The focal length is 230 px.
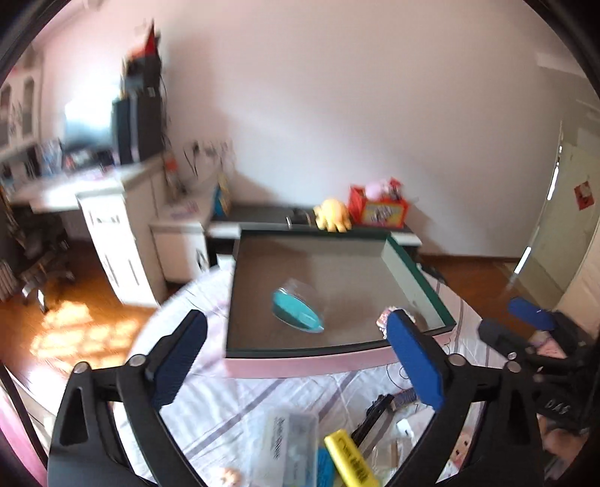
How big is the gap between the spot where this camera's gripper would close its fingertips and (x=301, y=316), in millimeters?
138

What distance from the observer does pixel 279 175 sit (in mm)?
1317

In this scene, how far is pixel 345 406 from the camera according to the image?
193 mm

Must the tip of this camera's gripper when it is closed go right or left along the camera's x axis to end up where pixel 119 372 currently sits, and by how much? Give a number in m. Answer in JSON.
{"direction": "left", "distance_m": 0.060}

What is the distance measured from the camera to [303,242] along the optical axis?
16.01 inches

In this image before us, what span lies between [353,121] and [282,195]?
0.63 meters

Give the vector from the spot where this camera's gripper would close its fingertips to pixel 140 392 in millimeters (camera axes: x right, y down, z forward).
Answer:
(-47, 10, -83)

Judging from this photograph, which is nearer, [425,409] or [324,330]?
[425,409]

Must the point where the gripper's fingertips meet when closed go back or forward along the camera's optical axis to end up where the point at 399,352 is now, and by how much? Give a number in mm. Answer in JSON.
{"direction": "back", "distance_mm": 42}

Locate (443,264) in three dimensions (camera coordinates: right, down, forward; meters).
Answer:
(1.337, 0.158, 1.771)

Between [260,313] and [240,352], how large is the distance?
0.318ft

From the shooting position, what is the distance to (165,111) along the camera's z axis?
1.02 m

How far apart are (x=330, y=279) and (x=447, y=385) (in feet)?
1.02

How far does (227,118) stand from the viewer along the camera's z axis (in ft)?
3.63

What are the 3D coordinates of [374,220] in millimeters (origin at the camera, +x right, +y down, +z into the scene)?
(463, -152, 1288)

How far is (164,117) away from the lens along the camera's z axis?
3.398ft

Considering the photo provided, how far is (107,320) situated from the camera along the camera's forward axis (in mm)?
933

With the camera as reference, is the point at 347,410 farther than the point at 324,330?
No

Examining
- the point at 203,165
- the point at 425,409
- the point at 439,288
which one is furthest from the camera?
the point at 203,165

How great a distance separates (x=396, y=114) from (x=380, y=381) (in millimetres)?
1452

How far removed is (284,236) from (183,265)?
0.95 meters

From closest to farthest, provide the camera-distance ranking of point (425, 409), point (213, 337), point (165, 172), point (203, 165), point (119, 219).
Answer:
point (425, 409) → point (213, 337) → point (119, 219) → point (165, 172) → point (203, 165)

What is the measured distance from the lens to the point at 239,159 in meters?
1.24

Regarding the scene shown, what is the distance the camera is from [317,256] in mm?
416

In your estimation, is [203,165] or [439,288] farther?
[203,165]

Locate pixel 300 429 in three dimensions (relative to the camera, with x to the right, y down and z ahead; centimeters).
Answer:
(0.5, 15.5, 15.1)

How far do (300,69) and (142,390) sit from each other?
4.571 ft
